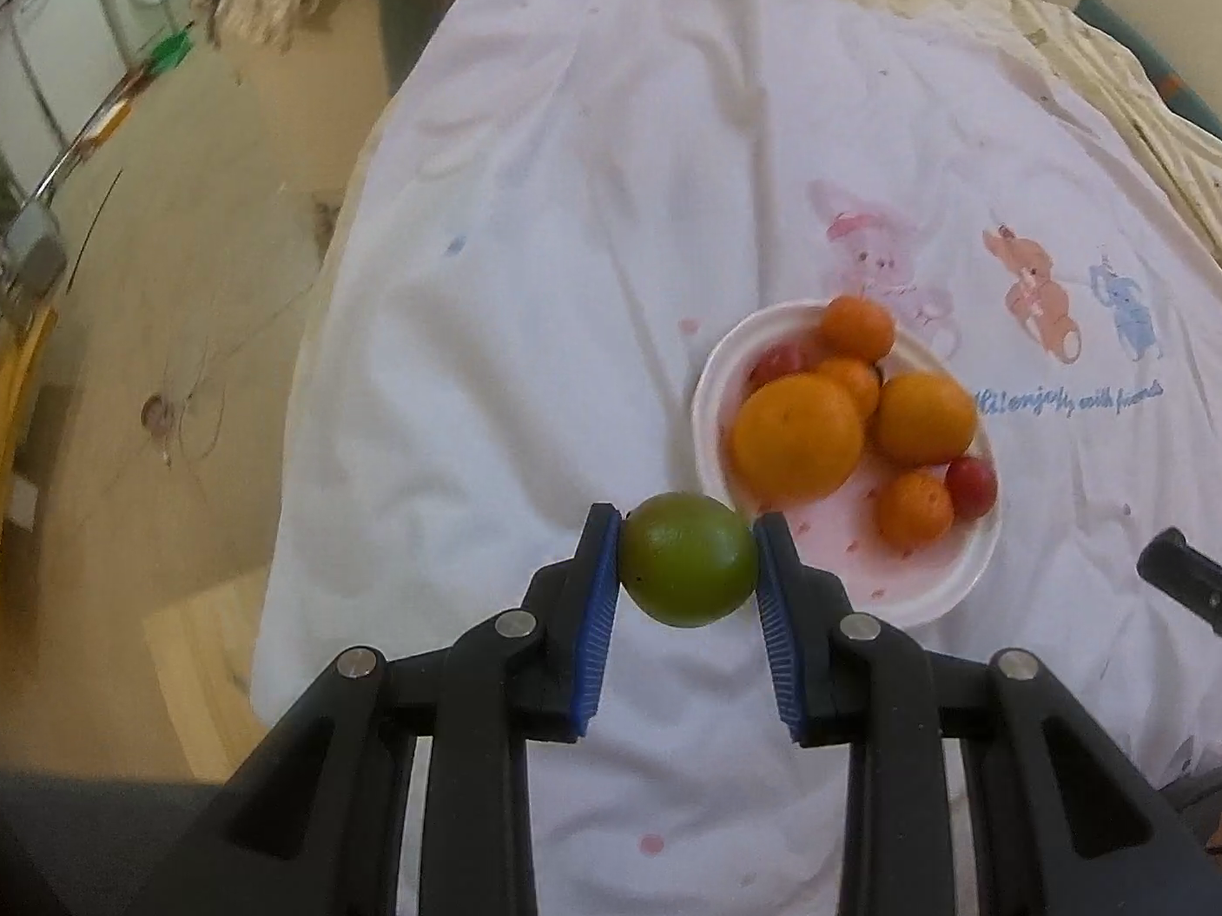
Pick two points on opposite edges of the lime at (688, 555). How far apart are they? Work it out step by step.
Actual size ≈ 3.1 cm
Opposite edges: (688, 491), (688, 628)
Size in the image = 628 - 491 = 137 px
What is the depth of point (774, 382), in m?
0.26
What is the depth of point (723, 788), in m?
0.20
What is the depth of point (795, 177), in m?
0.39
